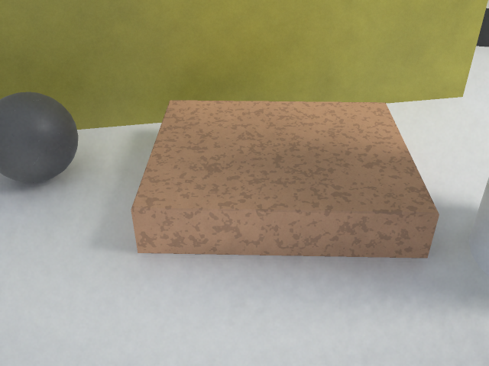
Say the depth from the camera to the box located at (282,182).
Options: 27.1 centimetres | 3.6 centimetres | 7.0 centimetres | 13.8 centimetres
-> 27.1 centimetres
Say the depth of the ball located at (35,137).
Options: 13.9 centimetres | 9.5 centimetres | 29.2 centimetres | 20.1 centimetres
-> 29.2 centimetres
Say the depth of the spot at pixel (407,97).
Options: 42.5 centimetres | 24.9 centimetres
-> 42.5 centimetres
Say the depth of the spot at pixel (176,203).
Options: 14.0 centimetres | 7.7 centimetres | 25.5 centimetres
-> 25.5 centimetres
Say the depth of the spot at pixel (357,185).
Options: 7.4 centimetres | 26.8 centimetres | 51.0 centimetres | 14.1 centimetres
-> 26.8 centimetres
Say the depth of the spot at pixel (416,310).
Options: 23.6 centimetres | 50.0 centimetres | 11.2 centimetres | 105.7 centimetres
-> 23.6 centimetres
